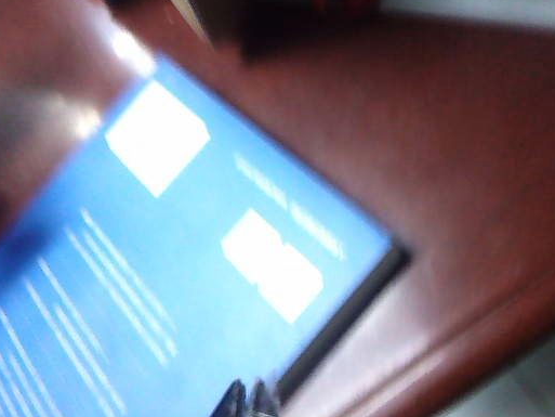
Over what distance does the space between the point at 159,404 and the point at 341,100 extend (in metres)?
0.161

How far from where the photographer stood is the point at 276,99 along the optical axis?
0.257 metres

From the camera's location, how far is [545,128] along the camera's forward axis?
0.198 m

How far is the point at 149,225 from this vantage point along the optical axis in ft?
0.796

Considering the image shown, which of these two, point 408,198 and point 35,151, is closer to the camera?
point 408,198

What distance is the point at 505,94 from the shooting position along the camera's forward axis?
8.19 inches

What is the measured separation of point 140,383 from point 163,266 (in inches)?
2.02

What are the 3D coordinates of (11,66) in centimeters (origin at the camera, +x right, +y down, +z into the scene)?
(-19.4, -10.4, 36.5)

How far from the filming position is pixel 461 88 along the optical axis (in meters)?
0.217

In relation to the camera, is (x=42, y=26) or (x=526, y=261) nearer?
(x=526, y=261)

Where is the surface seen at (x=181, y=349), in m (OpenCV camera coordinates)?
(-0.042, 0.061, 0.216)

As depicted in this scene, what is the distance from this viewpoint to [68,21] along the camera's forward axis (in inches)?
13.89

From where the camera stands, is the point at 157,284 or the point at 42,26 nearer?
the point at 157,284

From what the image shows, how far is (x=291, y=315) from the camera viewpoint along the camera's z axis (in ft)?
0.657

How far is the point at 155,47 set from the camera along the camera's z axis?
0.307 metres

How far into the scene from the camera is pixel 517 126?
20.3 centimetres

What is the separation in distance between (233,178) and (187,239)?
36mm

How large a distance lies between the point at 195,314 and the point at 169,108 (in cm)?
11.1

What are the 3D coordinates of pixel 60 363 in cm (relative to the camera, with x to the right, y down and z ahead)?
(-10.3, 7.3, 23.9)

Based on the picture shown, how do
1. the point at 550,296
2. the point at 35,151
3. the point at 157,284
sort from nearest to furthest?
the point at 550,296 < the point at 157,284 < the point at 35,151

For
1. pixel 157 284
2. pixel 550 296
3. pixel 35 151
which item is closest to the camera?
pixel 550 296

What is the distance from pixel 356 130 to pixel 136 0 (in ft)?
0.623

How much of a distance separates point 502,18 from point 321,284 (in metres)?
0.142
